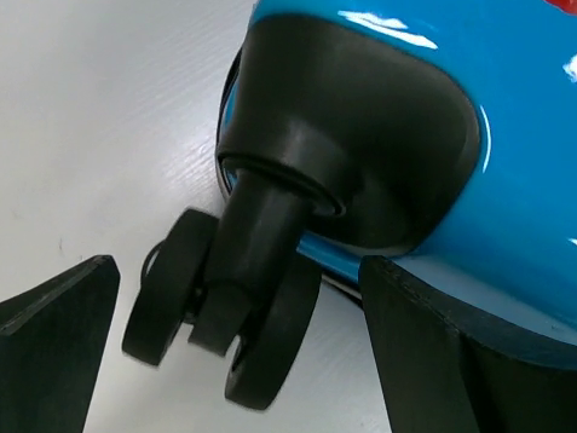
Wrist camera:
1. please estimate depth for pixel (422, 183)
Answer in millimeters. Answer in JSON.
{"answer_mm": 138}
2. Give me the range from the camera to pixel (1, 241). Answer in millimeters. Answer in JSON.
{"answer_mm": 314}
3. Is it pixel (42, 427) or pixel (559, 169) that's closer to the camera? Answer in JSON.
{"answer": "pixel (42, 427)"}
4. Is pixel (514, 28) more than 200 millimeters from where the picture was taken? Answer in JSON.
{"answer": false}
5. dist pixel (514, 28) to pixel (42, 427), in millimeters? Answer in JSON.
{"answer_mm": 158}
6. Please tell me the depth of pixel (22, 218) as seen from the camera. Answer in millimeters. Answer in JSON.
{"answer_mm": 318}
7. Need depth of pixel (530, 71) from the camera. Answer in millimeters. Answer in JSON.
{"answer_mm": 137}
